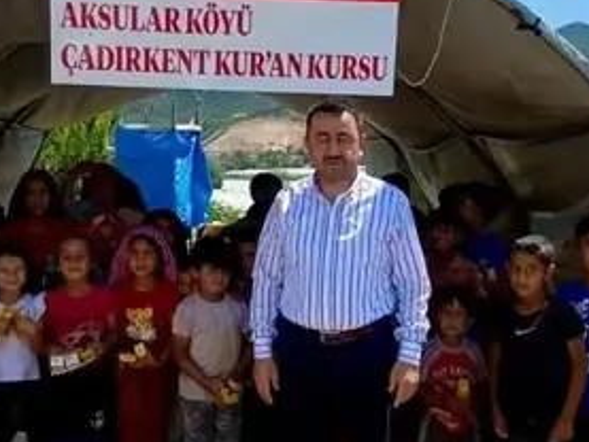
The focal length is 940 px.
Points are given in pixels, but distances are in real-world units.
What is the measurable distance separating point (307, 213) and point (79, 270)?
1415 mm

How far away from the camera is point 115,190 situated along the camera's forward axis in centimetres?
655

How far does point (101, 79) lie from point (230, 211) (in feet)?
60.8

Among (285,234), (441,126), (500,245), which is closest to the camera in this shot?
(285,234)

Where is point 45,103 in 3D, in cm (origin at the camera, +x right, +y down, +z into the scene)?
(-249, -118, 934)

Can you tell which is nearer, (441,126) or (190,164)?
(441,126)

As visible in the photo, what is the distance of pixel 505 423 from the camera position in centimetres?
427

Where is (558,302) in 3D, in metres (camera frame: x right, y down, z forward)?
(1.17, 0.36, 4.19)

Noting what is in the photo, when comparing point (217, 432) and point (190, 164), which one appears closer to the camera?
point (217, 432)

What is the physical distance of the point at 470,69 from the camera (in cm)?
563

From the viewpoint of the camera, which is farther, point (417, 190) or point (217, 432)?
point (417, 190)

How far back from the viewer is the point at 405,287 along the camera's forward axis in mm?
3652

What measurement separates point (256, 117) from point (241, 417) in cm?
6161

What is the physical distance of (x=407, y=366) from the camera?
356cm

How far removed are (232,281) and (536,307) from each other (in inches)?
58.4

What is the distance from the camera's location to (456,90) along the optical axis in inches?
250

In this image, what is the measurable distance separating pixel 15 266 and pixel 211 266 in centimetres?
91

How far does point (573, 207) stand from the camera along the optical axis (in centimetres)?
656

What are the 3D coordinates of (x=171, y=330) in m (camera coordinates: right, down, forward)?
(-0.59, 0.53, 4.51)

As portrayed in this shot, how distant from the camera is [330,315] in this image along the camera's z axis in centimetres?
359

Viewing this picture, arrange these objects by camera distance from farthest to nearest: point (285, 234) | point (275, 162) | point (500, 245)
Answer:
point (275, 162) > point (500, 245) > point (285, 234)

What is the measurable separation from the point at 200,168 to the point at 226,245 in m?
11.9

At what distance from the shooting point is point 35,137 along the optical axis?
1040cm
